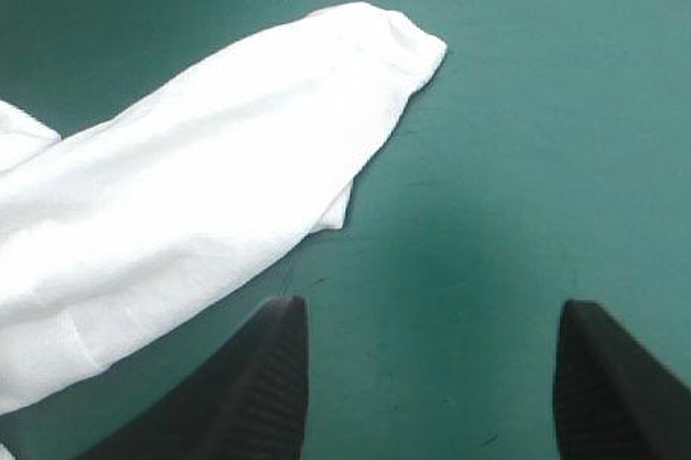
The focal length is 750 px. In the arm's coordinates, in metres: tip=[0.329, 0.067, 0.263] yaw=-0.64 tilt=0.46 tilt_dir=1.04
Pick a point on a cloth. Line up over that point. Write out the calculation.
Cloth: at (84, 242)
Spot straight below the gripper: (448, 277)
Gap right in the image ≈ -0.143 m
Gap up in the image ≈ 0.012 m
Image right, in the arm's axes = (cos(yaw), sin(yaw)) = (cos(-0.64), sin(-0.64)) = (0.802, -0.597)
Image up, in the arm's axes = (-sin(yaw), cos(yaw)) = (0.597, 0.802)
Move = gap right × image right + gap up × image up = -0.143 × (0.802, -0.597) + 0.012 × (0.597, 0.802) = (-0.108, 0.095) m
Target = tip + move = (0.329, 0.067) + (-0.108, 0.095) = (0.221, 0.162) m
Length of the move = √((-0.108)² + 0.095²) = 0.144 m
Already lined up (within 0.02 m)? 0.144 ≥ 0.02, so no
